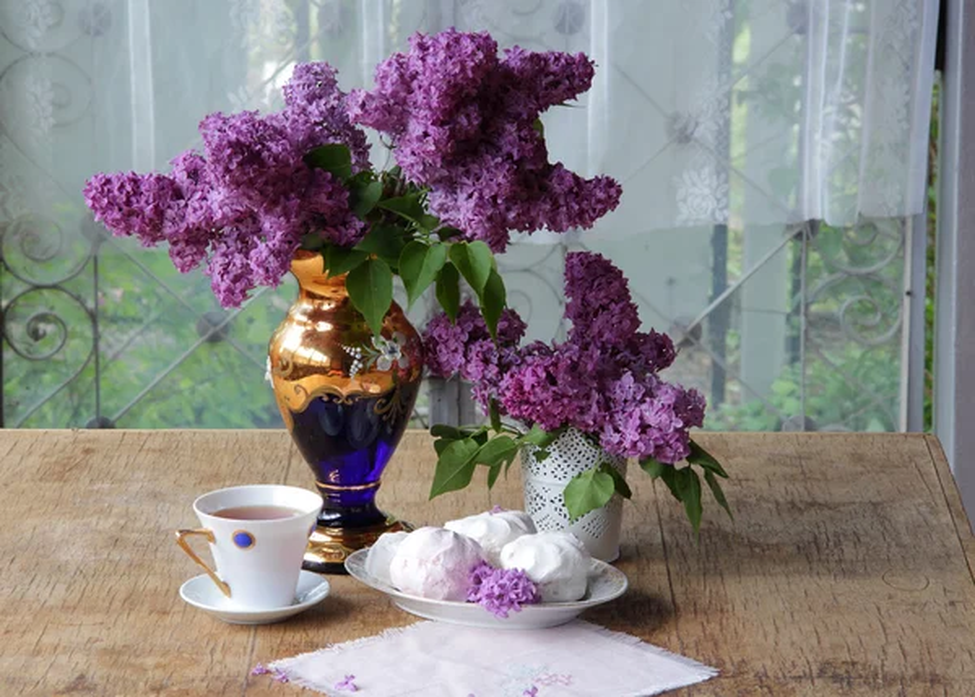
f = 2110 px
Which object is physically larger, the white plate near x=480, y=618 or the lilac bouquet near x=363, y=205?
Answer:
The lilac bouquet comes out bigger.
Which object is physically larger, the white saucer near x=233, y=614 or the golden vase near x=343, y=403?
Answer:
The golden vase comes out bigger.
Determine the physical width of the white teacup near x=255, y=541. Report lengths in feet.
Answer:
About 0.3 ft.
narrower than 0.86 ft, the golden vase near x=343, y=403?
Answer:
Yes.
